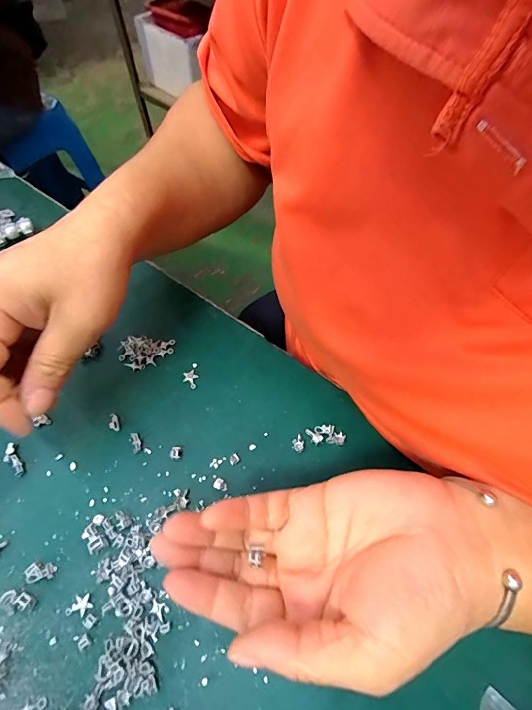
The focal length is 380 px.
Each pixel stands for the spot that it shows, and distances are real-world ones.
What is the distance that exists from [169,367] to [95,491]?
9.3 cm

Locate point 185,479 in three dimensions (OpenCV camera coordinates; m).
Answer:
(-0.050, 0.077, 0.240)

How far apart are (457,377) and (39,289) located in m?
0.198

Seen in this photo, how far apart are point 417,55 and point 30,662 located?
306mm

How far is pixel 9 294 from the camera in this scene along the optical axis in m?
0.177

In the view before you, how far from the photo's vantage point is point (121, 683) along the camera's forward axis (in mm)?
187

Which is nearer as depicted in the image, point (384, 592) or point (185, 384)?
point (384, 592)

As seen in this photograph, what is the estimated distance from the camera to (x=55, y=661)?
195 mm

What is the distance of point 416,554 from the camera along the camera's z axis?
0.490 ft

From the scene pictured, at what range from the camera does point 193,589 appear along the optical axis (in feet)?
0.570

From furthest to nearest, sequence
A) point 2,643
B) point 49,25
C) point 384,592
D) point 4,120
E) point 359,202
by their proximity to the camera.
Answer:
point 49,25 → point 4,120 → point 2,643 → point 359,202 → point 384,592

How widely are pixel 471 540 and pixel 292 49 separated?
0.709ft

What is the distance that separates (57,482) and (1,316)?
0.383 feet

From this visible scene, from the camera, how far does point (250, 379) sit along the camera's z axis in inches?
10.82

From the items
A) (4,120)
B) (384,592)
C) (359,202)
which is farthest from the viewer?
(4,120)

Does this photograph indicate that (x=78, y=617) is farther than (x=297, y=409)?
No

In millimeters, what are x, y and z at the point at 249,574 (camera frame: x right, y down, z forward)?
(-8, 106, 186)

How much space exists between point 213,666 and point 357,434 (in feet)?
0.483

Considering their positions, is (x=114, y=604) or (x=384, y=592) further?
(x=114, y=604)

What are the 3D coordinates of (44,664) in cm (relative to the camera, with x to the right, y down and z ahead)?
(-11.2, 15.7, 19.4)

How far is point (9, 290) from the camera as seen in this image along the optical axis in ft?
0.579

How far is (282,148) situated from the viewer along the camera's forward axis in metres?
0.191

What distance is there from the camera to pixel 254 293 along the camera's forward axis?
4.019 feet
